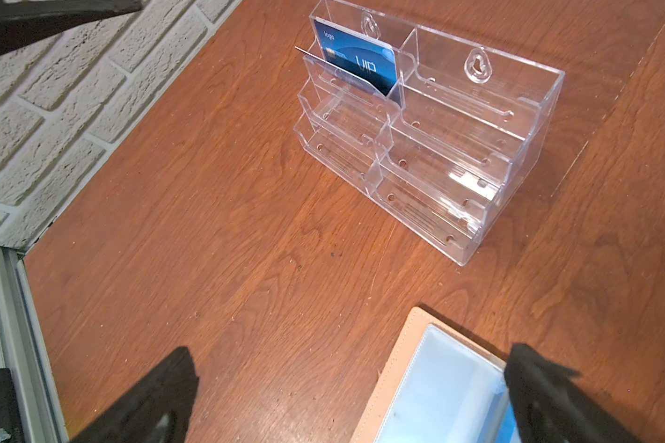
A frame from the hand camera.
The move that takes the tool tip to the sleeved card near x=504, y=432, in its own frame, is 8.8 cm to the right, 11.5 cm down and 4.2 cm forward.
